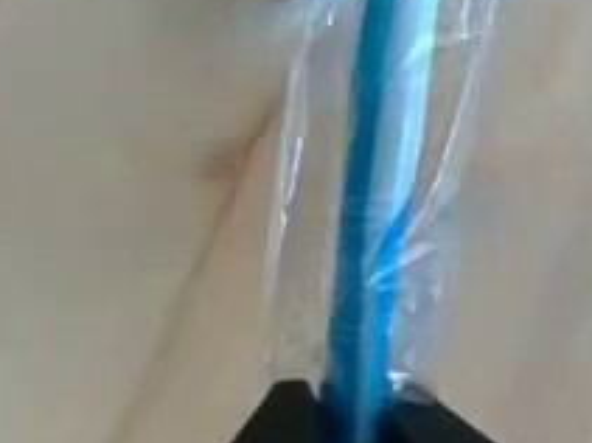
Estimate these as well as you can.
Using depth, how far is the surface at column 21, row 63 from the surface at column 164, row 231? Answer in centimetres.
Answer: About 3.4 centimetres.
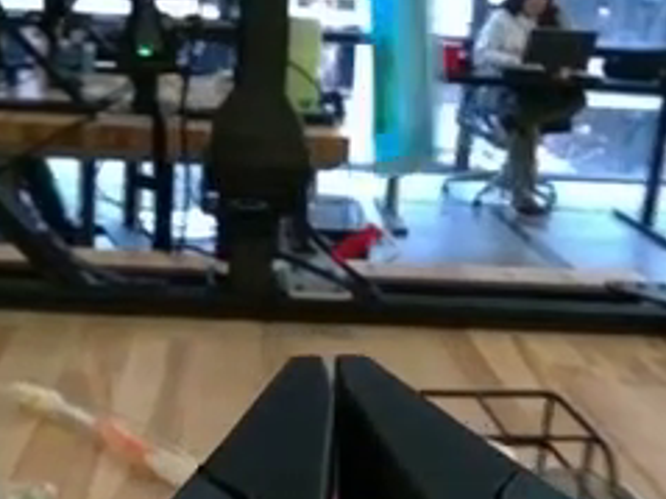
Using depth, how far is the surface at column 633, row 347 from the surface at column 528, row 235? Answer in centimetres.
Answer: About 327.4 centimetres.
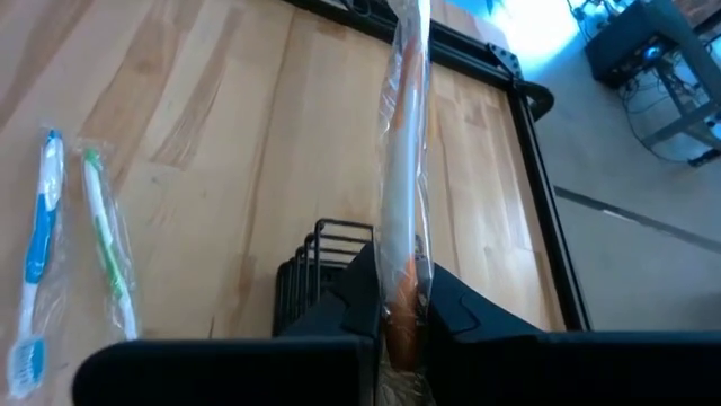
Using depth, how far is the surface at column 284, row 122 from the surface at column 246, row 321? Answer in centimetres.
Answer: About 20.0 centimetres.
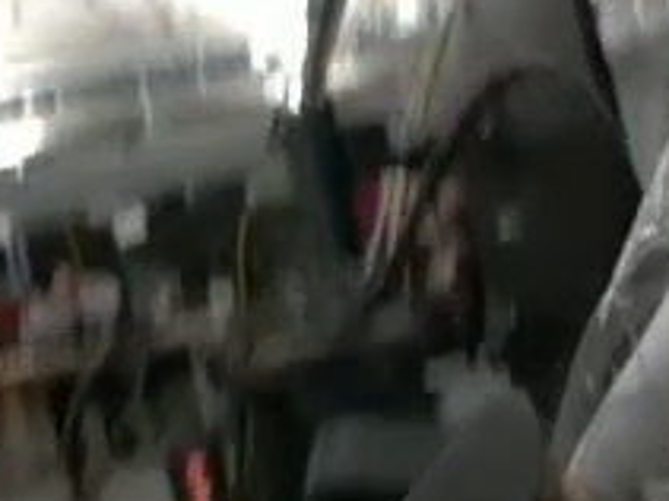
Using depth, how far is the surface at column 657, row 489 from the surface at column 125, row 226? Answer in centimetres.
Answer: About 447.2 centimetres.
